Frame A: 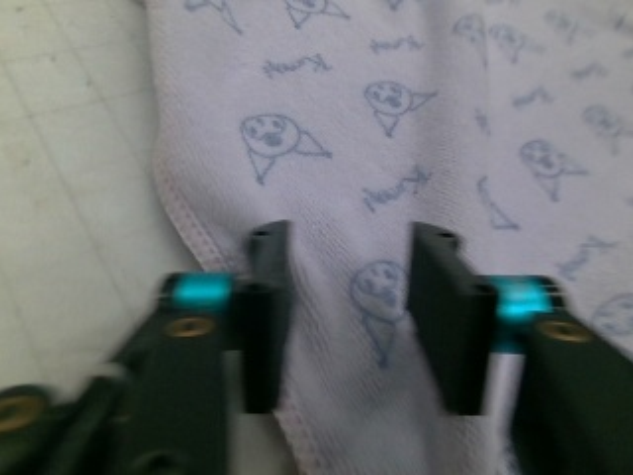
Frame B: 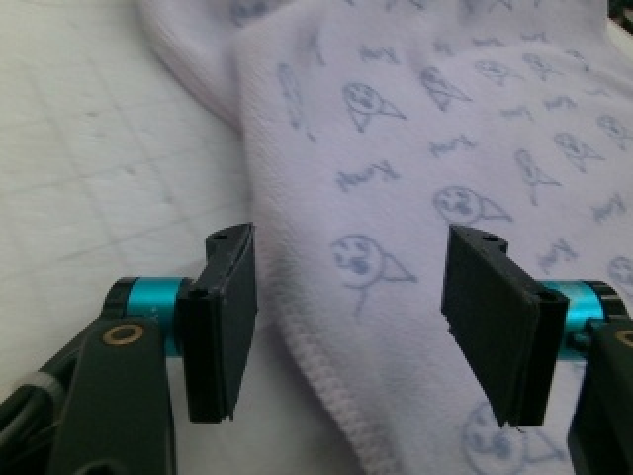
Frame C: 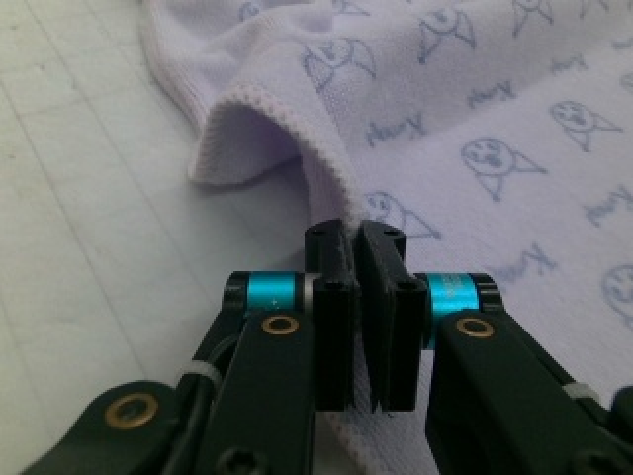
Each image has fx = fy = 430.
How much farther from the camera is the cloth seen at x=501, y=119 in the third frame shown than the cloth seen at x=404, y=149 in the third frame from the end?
2.4 cm.
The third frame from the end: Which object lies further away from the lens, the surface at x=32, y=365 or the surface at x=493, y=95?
The surface at x=493, y=95.
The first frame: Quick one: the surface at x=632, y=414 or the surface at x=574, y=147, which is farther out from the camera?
The surface at x=574, y=147.
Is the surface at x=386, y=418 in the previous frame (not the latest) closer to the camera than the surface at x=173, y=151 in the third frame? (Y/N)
Y.
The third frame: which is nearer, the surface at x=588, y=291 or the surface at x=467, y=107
The surface at x=588, y=291.
